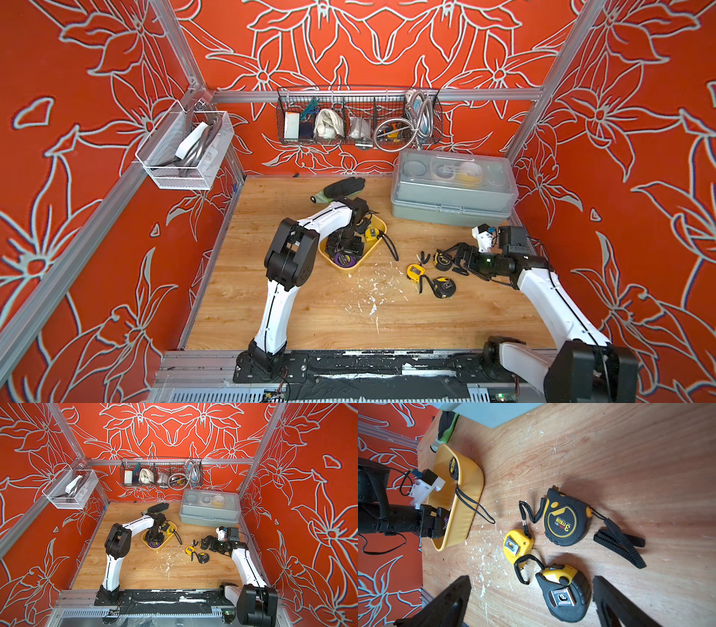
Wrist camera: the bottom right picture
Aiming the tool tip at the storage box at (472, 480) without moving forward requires 14.1 cm to the left and 2.0 cm up.
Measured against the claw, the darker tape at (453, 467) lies left.
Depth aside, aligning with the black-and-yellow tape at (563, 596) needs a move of 3.8 cm to the right and 7.3 cm down.
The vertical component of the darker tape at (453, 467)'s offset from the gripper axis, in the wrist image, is 3.7 cm up.
